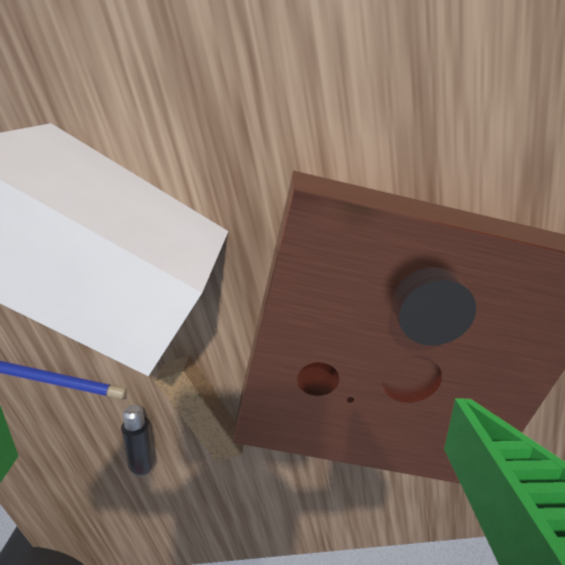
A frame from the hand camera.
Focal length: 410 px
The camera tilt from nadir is 27°.
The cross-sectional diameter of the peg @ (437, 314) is 1.3 inches.
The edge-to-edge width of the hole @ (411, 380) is 1.2 inches.
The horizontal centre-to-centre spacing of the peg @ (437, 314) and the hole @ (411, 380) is 1.9 inches.
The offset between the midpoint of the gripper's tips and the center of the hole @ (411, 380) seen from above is 3.9 inches.
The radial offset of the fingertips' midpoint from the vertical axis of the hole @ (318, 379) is 2.8 inches.
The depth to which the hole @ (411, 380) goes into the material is 0.2 inches.
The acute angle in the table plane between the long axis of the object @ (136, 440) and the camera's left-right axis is 88°.
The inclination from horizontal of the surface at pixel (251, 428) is 0°.
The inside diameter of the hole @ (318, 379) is 0.9 inches.
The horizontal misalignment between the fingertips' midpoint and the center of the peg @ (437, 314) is 3.1 inches.
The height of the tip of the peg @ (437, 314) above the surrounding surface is 0.5 inches.
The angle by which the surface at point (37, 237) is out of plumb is 90°.
